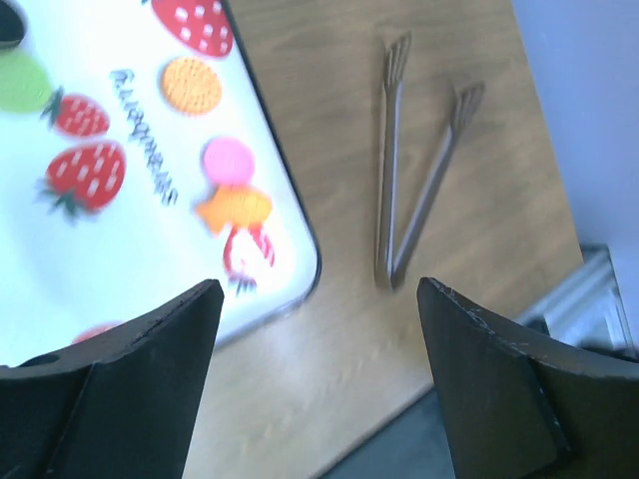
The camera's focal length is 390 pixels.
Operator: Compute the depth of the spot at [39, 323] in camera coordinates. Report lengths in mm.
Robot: 267
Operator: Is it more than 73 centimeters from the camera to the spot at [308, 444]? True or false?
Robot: False
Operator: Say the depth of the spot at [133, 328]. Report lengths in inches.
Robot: 3.8
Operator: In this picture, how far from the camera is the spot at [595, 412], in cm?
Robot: 5.3
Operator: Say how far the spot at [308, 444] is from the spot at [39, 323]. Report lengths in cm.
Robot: 24.6
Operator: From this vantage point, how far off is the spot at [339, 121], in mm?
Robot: 401
